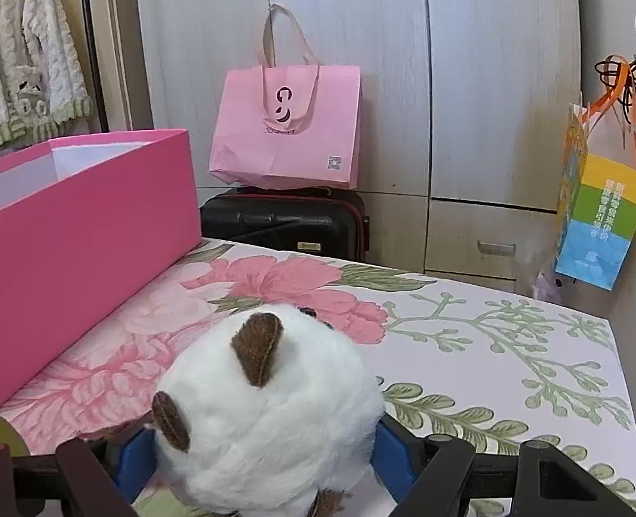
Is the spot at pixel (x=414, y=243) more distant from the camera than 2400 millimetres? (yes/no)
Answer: No
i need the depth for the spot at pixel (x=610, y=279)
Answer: 559 millimetres
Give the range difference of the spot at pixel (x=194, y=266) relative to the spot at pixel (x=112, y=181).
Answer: 82 millimetres
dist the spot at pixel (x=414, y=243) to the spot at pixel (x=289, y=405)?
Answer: 996 millimetres
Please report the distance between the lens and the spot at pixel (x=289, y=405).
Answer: 108 millimetres
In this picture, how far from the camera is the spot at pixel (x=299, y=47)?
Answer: 930 millimetres
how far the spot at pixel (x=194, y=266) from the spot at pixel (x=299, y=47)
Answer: 748 millimetres
